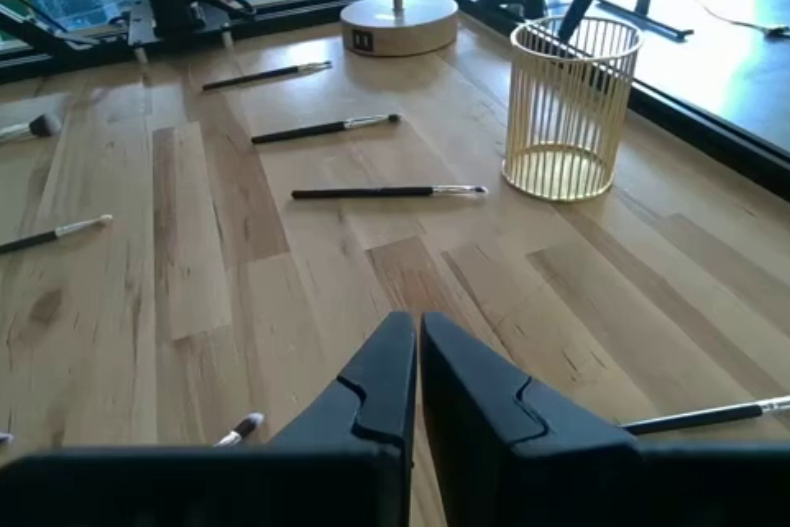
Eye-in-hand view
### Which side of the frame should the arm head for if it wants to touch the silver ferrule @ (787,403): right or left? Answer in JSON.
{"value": "right"}

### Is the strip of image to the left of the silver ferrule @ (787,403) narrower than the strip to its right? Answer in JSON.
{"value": "no"}

